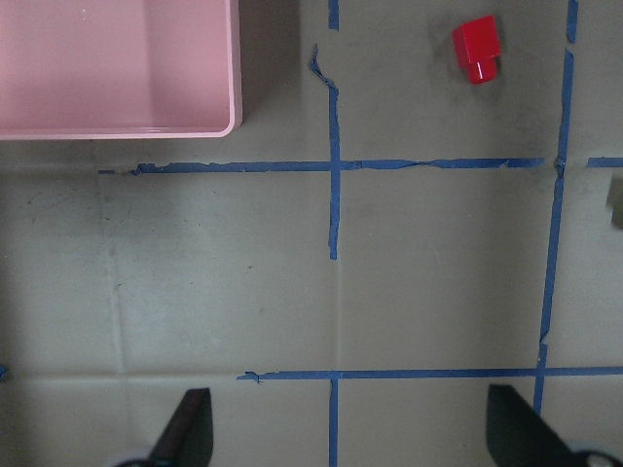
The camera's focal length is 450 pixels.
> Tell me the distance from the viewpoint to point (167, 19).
Looks like 17.5 inches.
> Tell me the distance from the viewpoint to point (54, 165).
Looks like 18.7 inches.
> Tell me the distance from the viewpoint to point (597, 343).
Looks like 20.2 inches.
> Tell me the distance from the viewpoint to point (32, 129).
Looks like 18.1 inches.
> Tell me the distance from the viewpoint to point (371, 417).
Looks like 20.9 inches.
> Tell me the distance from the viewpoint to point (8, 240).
Looks like 19.3 inches.
